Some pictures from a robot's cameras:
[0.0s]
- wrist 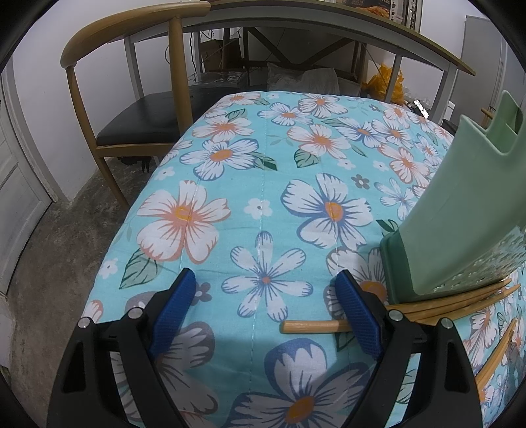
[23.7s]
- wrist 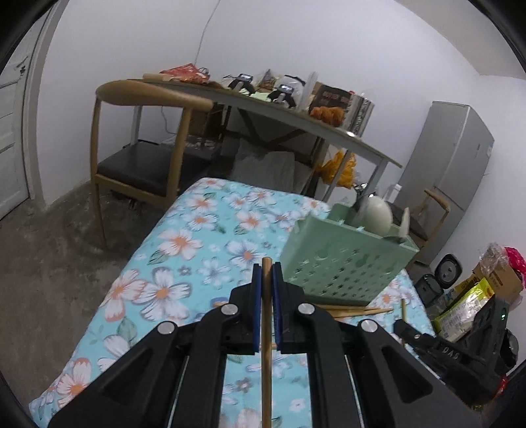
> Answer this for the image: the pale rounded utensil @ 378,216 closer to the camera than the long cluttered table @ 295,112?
yes
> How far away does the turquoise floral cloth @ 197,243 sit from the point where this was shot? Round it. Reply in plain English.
Approximately 12 inches.
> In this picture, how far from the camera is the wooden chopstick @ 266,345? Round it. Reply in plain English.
4 inches.
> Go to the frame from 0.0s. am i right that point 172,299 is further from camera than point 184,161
no
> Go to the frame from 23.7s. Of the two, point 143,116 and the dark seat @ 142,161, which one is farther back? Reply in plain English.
Point 143,116.
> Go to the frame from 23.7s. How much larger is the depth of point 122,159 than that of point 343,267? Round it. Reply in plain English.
by 15 inches
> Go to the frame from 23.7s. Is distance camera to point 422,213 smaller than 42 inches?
no
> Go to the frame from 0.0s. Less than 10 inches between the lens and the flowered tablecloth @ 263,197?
yes
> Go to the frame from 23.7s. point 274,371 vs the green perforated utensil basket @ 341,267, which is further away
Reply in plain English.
It would be the green perforated utensil basket @ 341,267.
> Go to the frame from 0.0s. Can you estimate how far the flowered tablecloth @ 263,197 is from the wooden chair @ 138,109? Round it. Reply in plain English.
It comes to 26 inches.
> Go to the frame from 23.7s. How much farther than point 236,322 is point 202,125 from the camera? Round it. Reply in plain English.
51 inches, approximately.
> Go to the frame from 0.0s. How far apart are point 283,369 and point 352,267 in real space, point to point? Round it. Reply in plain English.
It comes to 3 inches.
